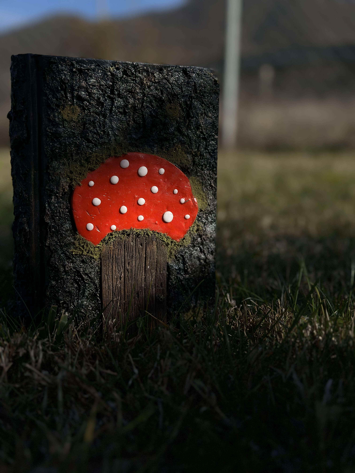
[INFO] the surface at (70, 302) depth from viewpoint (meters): 0.51
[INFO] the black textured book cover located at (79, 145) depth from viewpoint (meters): 0.49
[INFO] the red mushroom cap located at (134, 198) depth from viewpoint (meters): 0.51
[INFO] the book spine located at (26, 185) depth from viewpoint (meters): 0.49
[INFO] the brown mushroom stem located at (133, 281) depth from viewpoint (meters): 0.52
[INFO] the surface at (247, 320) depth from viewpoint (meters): 0.52
